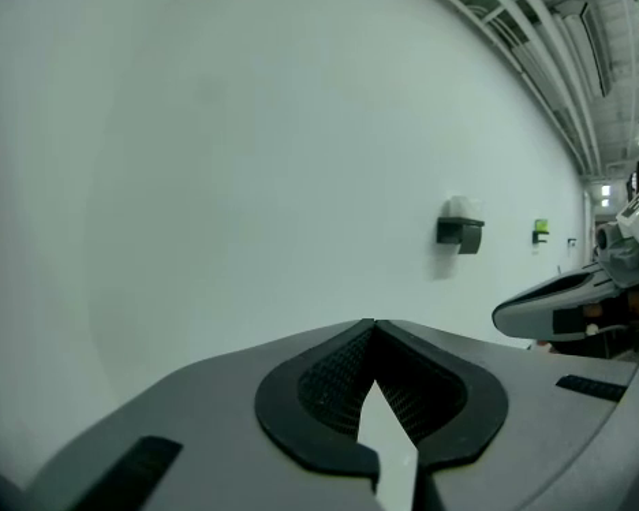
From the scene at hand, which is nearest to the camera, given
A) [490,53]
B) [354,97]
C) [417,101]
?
[354,97]

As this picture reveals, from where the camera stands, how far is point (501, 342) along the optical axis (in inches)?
39.19

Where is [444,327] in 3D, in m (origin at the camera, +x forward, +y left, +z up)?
(0.760, -0.504, -0.323)

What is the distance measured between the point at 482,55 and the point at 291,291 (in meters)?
1.76

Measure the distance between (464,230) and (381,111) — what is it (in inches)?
19.89

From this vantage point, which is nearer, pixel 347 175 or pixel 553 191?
pixel 347 175

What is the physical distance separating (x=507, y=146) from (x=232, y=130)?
1.43m

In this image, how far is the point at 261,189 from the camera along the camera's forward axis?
0.50 m

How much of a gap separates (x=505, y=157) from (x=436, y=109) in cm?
65.7

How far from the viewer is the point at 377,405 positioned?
0.70 meters

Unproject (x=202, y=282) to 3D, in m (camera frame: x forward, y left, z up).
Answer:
(0.488, 0.278, -0.068)

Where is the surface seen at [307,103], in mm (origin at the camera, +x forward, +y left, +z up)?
(488, 52, 417)

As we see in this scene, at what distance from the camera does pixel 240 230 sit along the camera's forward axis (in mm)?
498

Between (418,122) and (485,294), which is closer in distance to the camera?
(418,122)

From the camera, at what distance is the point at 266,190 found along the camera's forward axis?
50.0cm

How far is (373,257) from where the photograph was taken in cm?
61.5

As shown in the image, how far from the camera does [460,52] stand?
2.022 ft

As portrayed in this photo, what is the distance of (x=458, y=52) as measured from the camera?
0.61 m

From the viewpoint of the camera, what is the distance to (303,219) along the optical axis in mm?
537

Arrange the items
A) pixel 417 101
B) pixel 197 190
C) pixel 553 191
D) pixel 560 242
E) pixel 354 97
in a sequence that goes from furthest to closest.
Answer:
pixel 560 242 > pixel 553 191 > pixel 417 101 > pixel 354 97 > pixel 197 190

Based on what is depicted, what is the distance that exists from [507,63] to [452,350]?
7.272ft

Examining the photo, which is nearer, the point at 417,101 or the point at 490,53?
the point at 417,101

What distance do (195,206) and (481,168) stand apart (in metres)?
1.14
